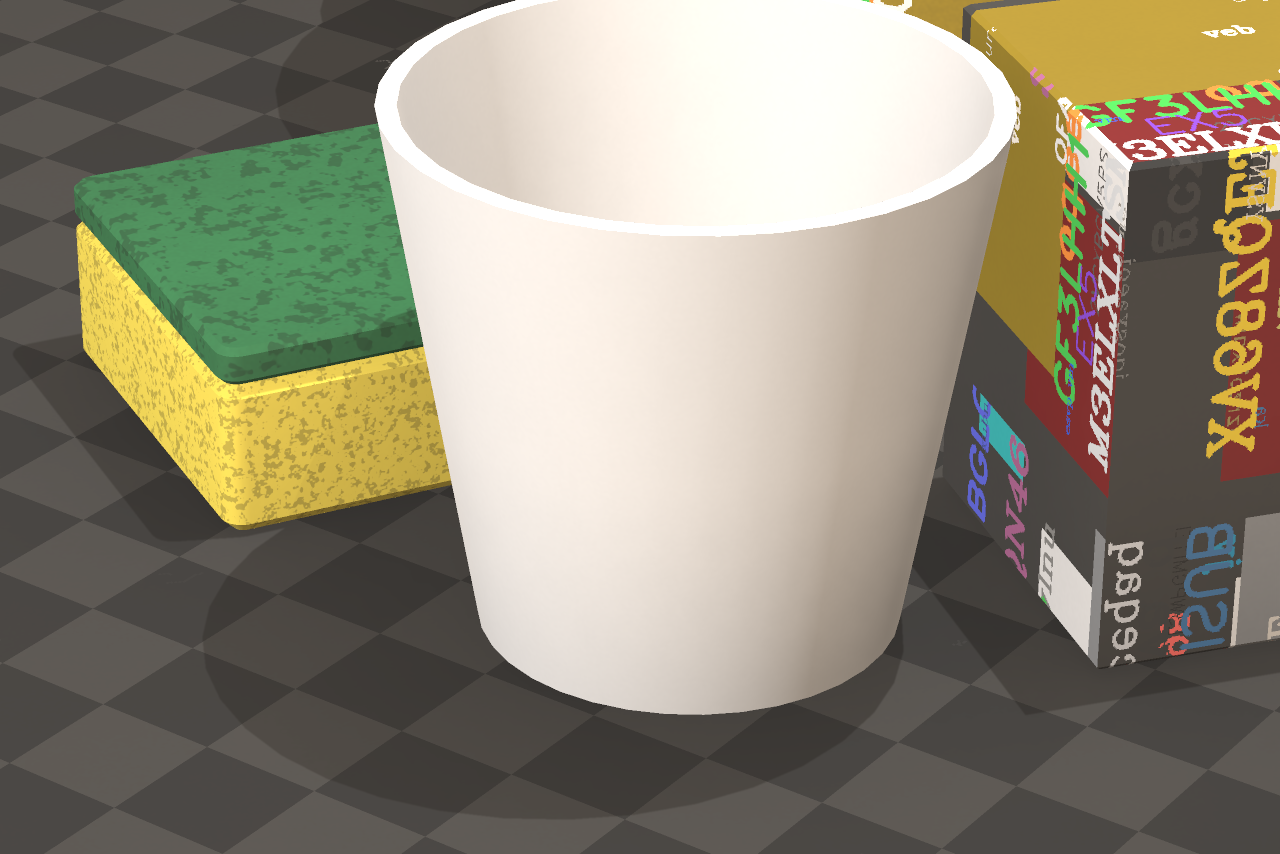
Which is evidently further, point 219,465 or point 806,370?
point 219,465

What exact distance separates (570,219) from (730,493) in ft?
0.152

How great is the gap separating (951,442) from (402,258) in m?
0.088

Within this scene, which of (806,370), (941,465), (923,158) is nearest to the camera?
(806,370)

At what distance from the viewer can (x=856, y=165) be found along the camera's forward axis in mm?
624

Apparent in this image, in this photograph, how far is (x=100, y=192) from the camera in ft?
2.220

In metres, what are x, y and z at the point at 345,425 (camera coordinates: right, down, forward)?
(-0.044, 0.000, 0.642)

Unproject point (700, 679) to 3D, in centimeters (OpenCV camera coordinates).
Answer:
(0.8, 3.5, 59.5)

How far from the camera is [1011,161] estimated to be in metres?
0.612

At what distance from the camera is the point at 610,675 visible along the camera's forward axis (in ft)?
1.959

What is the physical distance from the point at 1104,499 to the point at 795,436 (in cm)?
5.0

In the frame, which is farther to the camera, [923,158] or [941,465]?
[941,465]

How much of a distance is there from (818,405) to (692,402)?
1.7 centimetres

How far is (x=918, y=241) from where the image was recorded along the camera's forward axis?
56.4 cm

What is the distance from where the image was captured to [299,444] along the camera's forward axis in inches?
25.19

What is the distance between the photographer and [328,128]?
2.546 ft

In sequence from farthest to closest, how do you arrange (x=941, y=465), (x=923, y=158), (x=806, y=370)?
(x=941, y=465)
(x=923, y=158)
(x=806, y=370)

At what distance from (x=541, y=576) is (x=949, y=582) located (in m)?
0.071

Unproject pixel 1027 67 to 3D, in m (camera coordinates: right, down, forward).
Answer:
(0.054, -0.050, 0.602)

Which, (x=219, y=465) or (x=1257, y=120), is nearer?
(x=1257, y=120)

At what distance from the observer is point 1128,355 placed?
58.5cm

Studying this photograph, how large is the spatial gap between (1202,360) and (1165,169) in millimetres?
30

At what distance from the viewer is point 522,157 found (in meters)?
0.623
